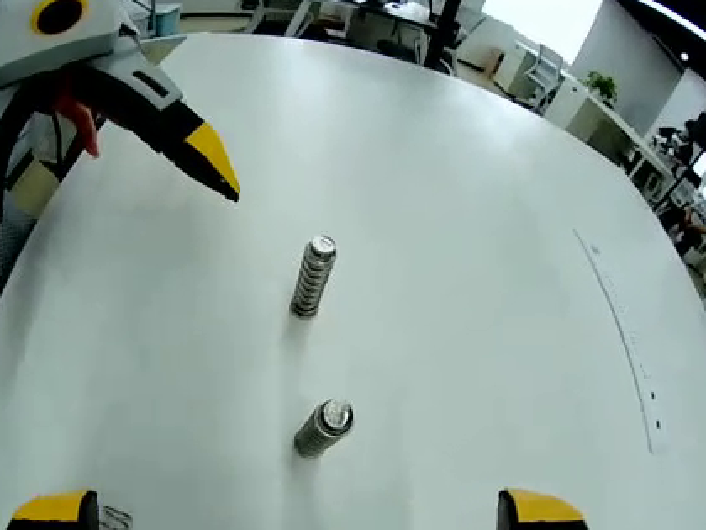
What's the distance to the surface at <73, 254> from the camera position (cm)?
The surface at <73, 254> is at a depth of 18.9 centimetres.

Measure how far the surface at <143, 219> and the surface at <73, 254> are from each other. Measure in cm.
The straight-line distance between the surface at <143, 219> and the surface at <73, 254> is 5.8 centimetres.

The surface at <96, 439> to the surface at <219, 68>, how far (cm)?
The distance of the surface at <96, 439> from the surface at <219, 68> is about 48.2 centimetres.

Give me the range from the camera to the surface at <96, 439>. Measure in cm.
From the viewpoint of this photo, the surface at <96, 439> is 12.8 centimetres away.

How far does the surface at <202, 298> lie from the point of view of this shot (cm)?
Measured from the camera, the surface at <202, 298> is 19.8 centimetres away.

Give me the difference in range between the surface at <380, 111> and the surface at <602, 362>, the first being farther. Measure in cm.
The surface at <380, 111> sits deeper in the scene than the surface at <602, 362>, by 15.8 centimetres.

